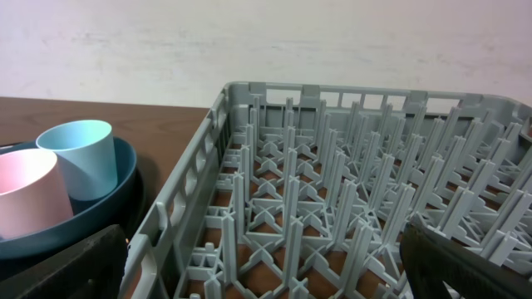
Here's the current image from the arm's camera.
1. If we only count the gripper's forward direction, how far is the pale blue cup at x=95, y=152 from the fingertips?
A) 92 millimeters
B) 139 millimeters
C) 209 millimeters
C
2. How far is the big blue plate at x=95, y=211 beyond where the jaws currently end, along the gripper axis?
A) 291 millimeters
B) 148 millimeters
B
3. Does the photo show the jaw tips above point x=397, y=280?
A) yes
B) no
A
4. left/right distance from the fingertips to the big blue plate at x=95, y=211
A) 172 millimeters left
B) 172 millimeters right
A
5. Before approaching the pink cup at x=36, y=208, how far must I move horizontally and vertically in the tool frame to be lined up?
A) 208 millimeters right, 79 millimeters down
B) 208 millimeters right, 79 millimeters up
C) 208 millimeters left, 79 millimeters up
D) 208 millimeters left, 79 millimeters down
D
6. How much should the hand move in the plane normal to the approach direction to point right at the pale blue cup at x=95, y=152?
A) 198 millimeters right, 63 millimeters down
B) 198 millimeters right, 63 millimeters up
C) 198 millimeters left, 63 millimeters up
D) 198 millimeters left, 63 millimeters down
D
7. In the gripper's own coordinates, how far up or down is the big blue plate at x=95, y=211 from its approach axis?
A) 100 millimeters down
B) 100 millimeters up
A
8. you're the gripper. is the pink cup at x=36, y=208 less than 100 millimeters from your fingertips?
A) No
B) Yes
A
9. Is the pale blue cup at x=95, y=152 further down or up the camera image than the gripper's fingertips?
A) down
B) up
B
